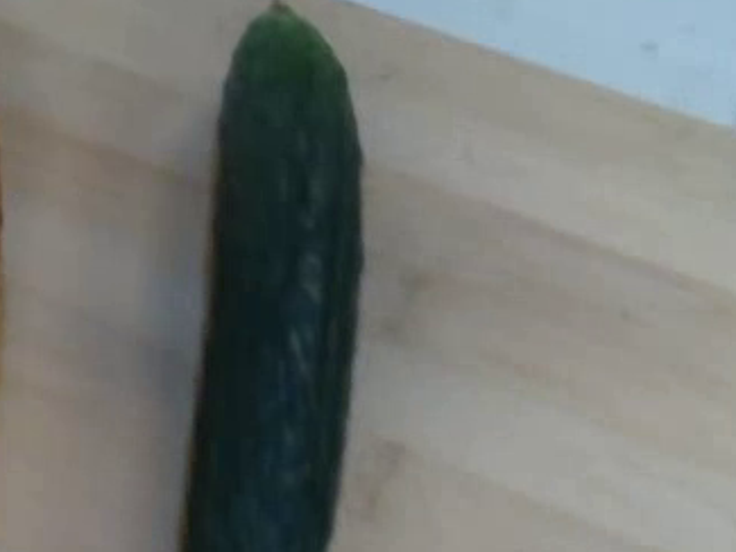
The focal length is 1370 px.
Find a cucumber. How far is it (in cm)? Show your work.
Pixel: (272, 408)
Edges: (198, 407), (344, 420)
Apparent size = √((344 − 198)² + (420 − 407)²) = 147 px
True size ≈ 3.5 cm
Depth = focal length × true size ÷ apparent size = 1370 × 3.5 ÷ 147 = 32.6 cm
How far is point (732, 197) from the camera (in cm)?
37.8
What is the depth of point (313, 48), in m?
0.364
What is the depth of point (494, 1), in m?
0.416
